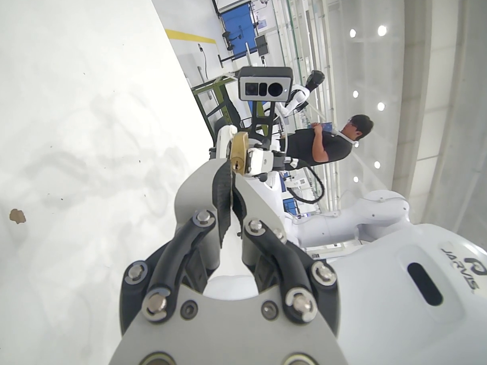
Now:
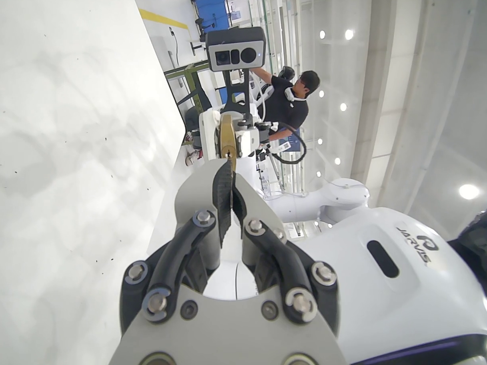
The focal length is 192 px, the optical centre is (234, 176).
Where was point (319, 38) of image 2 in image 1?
[349, 38]
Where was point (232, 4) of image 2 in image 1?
[258, 14]
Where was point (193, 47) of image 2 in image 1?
[221, 60]
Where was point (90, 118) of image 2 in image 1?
[125, 144]
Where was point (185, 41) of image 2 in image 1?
[213, 55]
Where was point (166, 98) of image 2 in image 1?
[194, 115]
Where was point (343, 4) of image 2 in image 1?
[373, 1]
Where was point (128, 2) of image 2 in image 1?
[157, 31]
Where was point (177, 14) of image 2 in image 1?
[205, 30]
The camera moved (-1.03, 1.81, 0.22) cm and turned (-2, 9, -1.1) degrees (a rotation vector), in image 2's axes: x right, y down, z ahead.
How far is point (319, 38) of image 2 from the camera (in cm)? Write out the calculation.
Same point in image 1: (349, 38)
Lens distortion: too large to triangulate
Depth by eye ~ 480.4 cm
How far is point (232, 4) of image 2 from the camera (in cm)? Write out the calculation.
Same point in image 1: (258, 14)
Lens distortion: too large to triangulate
Depth by eye ~ 495.6 cm
